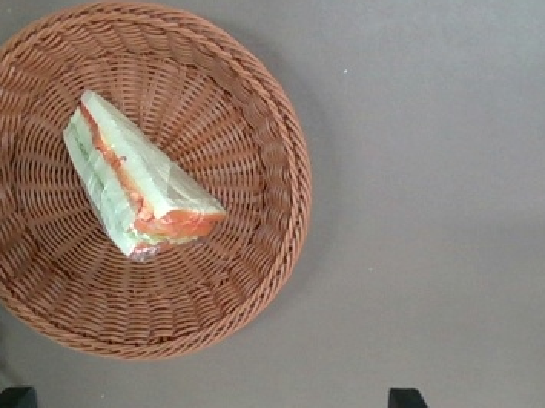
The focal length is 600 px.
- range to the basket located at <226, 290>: 20.5 in
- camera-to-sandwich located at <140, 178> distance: 16.4 in
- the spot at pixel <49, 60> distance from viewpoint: 18.6 in
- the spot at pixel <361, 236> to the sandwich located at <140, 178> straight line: 8.6 in
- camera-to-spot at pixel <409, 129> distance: 20.5 in
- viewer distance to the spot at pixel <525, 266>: 21.7 in
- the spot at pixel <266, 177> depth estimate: 20.0 in
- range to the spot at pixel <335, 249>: 21.4 in
